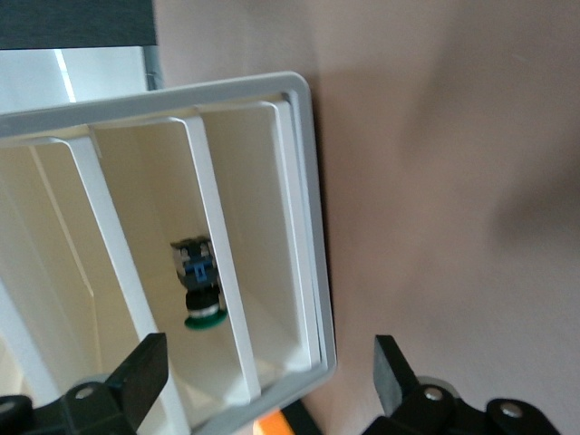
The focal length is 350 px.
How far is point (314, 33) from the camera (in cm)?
24.8
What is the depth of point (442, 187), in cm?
19.0
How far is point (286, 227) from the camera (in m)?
0.303
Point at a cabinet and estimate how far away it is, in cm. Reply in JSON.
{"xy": [308, 227], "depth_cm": 29.1}
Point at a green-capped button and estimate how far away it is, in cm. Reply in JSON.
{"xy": [201, 288], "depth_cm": 30.5}
